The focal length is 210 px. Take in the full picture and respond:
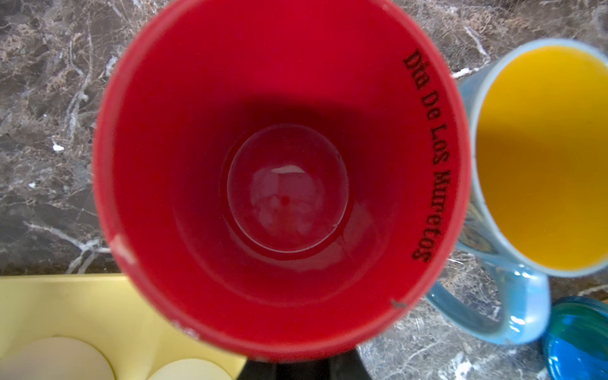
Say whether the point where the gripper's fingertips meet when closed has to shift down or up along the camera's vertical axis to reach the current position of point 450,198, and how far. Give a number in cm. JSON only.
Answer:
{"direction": "up", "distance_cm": 4.8}

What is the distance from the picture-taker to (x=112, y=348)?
16.0 centimetres

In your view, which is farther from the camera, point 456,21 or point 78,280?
point 456,21

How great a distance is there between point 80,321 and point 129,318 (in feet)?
0.11

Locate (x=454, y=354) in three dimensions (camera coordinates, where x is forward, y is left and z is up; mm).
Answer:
(198, -141, -145)

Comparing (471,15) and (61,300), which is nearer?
(61,300)

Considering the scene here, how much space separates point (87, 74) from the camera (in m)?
0.17

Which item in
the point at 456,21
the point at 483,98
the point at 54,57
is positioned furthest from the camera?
the point at 456,21

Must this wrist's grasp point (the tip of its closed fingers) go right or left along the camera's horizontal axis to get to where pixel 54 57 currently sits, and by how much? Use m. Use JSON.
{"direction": "left", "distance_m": 0.191}

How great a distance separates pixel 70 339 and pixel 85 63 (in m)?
0.20

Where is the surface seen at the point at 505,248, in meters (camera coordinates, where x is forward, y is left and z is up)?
(0.078, -0.074, -0.021)

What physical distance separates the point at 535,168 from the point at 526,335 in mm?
81

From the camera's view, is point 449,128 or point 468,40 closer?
point 449,128

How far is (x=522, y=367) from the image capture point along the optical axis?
0.21 meters

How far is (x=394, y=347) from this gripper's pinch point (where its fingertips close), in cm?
15.2

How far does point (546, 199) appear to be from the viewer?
110 millimetres

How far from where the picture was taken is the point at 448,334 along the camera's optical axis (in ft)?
0.65

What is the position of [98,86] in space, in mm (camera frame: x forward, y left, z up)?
(168, 162, 75)

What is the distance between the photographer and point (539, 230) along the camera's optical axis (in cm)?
10.4

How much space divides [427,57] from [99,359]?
26.3 centimetres

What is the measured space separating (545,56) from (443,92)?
0.208 feet

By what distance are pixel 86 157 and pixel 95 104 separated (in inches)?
1.55

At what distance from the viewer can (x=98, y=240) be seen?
164mm

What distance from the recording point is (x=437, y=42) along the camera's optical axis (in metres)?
0.20

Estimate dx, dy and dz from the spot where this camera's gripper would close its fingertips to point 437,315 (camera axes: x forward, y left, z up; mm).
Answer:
(102, -125, -60)

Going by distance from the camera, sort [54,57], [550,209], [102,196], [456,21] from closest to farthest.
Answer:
[102,196] < [550,209] < [54,57] < [456,21]

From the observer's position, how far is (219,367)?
6.61 inches
